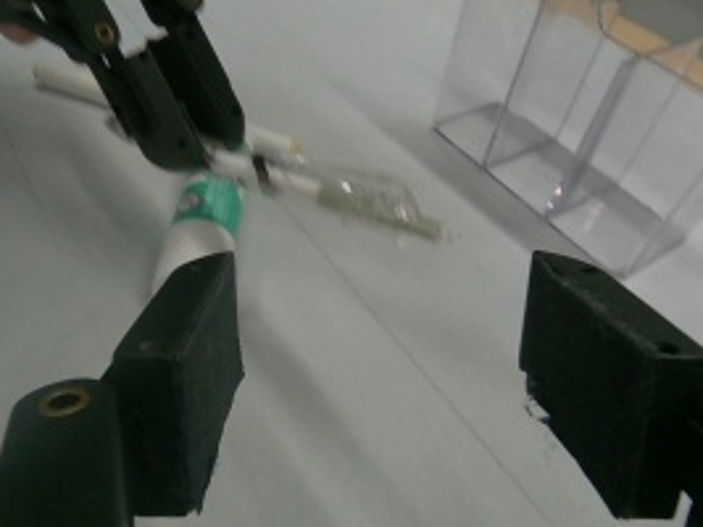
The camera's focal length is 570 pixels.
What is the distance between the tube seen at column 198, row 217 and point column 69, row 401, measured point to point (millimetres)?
Roughly 146 mm

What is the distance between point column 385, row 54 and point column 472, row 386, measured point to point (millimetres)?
Roughly 237 mm

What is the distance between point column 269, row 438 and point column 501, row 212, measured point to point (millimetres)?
Roughly 154 mm

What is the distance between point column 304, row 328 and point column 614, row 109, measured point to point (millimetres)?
Roughly 143 mm

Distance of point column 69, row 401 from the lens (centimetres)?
Roughly 6.6 cm

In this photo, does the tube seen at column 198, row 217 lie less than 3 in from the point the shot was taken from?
No

